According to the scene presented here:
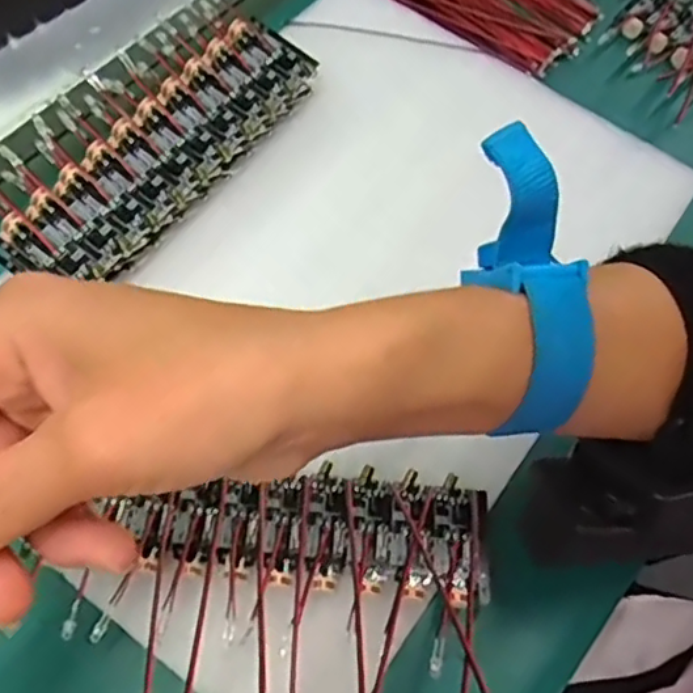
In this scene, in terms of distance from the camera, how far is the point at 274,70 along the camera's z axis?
35.1cm

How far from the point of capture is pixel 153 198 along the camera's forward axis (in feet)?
1.039

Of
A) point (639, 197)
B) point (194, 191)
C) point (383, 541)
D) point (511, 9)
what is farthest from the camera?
point (511, 9)

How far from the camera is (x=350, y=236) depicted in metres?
0.339

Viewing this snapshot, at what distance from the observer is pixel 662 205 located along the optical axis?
36.5 centimetres

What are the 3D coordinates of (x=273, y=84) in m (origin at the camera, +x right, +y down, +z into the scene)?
(-0.035, -0.123, 0.348)

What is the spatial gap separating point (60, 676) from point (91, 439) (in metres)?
0.173

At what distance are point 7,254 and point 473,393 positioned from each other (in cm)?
20.6

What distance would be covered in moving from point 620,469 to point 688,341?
0.048 metres

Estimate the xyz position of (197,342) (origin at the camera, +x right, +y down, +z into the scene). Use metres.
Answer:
(-0.032, -0.001, 0.160)

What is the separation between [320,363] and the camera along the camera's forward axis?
165 millimetres

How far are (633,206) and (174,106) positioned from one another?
0.732ft

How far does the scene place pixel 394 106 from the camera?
0.369 meters

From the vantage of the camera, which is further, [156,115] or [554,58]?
[554,58]

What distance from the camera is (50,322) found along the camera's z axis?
159 millimetres

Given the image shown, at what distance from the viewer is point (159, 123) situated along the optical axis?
0.331 metres

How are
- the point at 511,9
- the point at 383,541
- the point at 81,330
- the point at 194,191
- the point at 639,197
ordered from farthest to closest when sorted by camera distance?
the point at 511,9 → the point at 639,197 → the point at 194,191 → the point at 383,541 → the point at 81,330

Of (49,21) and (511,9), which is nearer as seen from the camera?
(49,21)

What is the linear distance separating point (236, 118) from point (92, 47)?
87 millimetres

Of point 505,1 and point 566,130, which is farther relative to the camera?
point 505,1

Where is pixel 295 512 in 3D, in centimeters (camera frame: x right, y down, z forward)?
(-1.9, 6.1, 27.7)

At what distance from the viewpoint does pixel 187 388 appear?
0.155 m

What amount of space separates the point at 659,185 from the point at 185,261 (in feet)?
0.754
